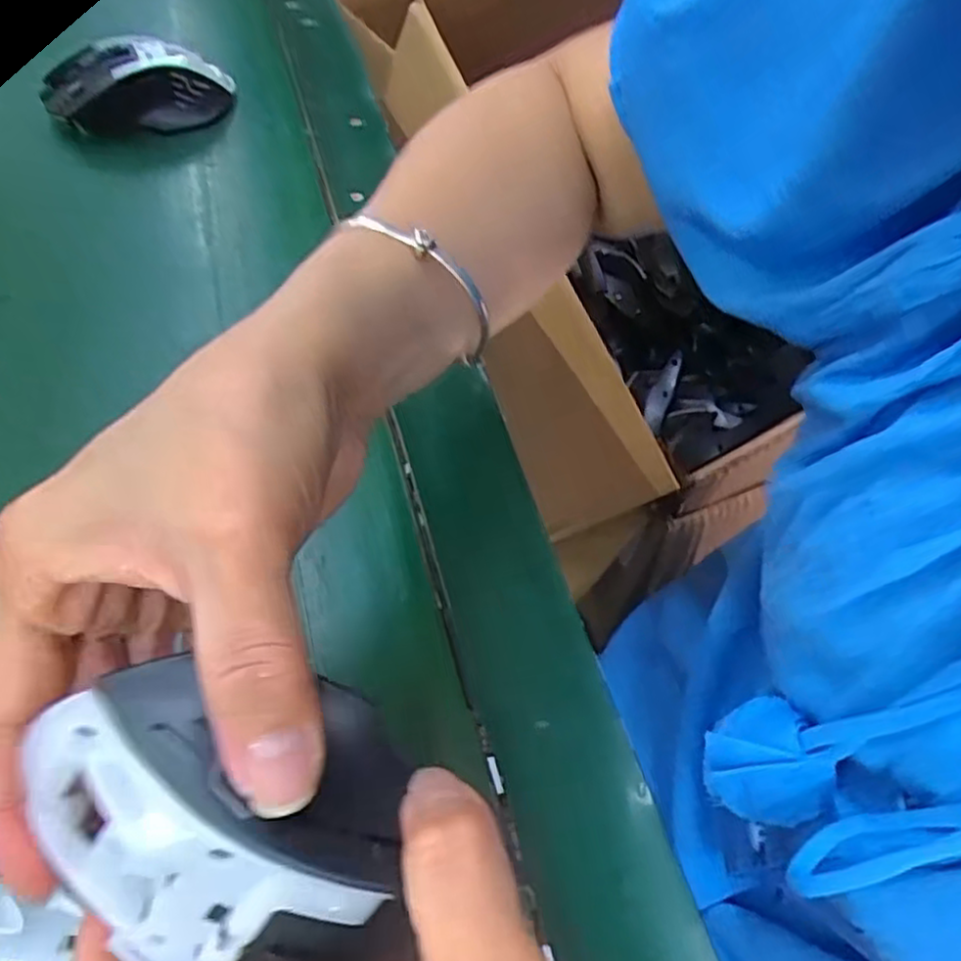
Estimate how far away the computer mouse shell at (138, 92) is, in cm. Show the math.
Edges: (39, 95), (233, 79)
Physical span: about 12.6 cm
Apparent span = sqrt((233 - 39)^2 + (95 - 79)^2) = 195 px
Focal length: about 730 px
Depth = focal length * physical span / apparent span = 730 * 12.6 / 195 = 47.2 cm
